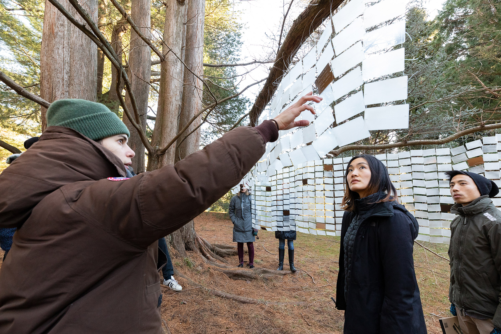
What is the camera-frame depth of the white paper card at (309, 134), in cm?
188.1
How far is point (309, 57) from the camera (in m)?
1.896
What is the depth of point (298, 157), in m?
2.119
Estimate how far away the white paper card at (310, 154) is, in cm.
195.7
